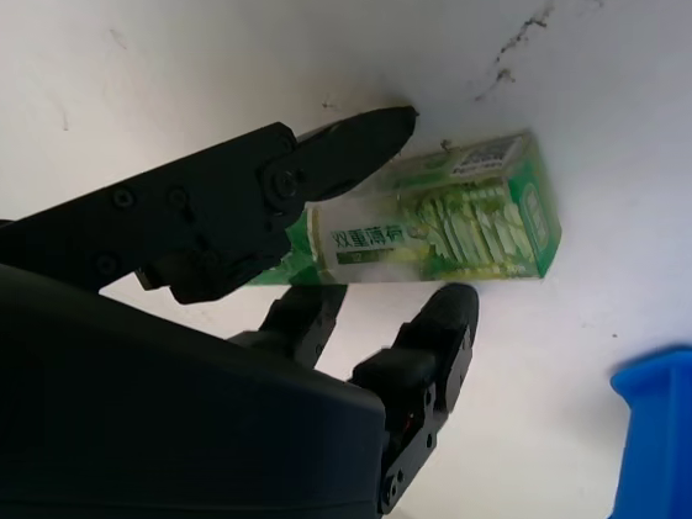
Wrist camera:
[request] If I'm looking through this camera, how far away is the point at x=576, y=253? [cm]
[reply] roughly 16.3cm
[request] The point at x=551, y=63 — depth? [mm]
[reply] roughly 127mm
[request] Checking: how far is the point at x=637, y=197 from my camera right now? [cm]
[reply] roughly 14.1cm
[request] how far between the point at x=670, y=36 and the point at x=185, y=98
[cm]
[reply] roughly 16.1cm
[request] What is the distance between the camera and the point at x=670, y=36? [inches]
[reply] roughly 4.4in
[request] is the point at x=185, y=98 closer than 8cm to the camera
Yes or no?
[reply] no
